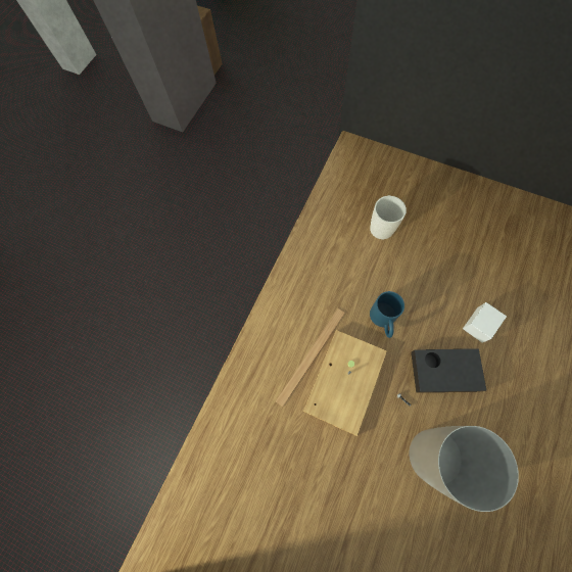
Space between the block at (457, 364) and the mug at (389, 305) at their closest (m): 0.062
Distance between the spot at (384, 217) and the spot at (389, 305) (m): 0.254
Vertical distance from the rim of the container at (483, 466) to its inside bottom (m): 0.211
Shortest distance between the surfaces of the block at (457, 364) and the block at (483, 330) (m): 0.031
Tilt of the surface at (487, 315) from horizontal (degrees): 0
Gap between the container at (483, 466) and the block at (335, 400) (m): 0.117
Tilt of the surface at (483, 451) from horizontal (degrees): 88
